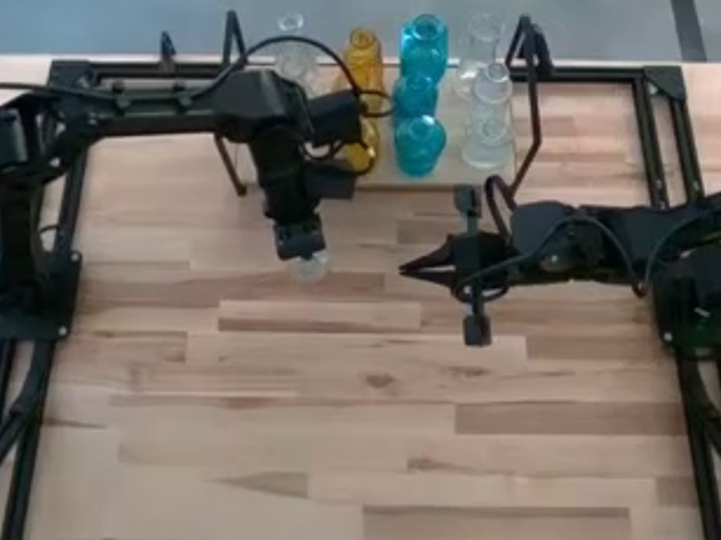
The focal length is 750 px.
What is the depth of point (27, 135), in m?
0.717
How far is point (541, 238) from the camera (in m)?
0.735
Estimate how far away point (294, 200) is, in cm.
89.3
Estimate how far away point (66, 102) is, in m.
0.703
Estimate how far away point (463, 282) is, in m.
0.847
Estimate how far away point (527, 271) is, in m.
0.811
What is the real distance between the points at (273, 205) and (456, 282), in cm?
23.6
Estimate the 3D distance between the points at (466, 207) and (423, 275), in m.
0.094
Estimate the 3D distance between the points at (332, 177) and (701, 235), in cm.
40.4
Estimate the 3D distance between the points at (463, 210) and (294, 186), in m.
0.199
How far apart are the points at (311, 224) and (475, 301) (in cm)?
20.6
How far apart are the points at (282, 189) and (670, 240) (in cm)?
42.5
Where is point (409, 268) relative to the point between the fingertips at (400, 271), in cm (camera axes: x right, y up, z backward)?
1.0, 0.4, 1.2
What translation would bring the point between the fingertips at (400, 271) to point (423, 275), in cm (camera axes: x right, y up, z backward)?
2.6, -0.3, 2.2
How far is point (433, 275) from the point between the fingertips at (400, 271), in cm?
4.6
